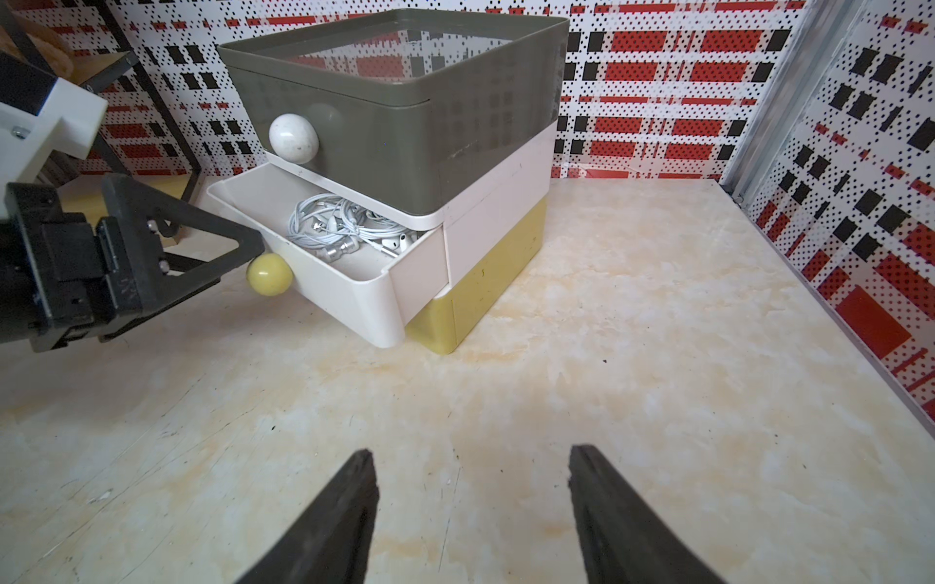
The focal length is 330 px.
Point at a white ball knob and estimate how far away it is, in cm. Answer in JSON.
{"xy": [293, 138], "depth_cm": 21.0}
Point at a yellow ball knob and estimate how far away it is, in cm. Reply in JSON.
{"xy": [268, 270], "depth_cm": 22.5}
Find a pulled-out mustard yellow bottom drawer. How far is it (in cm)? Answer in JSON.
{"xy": [443, 323], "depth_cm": 27.7}
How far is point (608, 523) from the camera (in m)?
0.075
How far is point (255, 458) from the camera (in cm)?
25.5
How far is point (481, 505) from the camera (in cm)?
22.8
